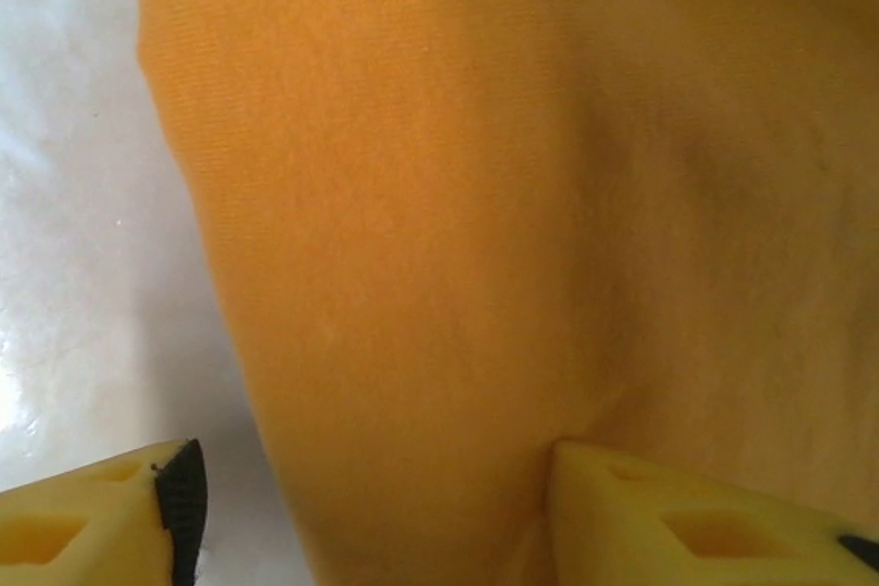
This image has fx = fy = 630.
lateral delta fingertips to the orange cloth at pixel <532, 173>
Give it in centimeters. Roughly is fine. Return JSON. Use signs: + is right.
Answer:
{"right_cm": 2}
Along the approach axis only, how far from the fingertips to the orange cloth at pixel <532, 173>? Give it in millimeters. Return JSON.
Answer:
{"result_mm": 14}
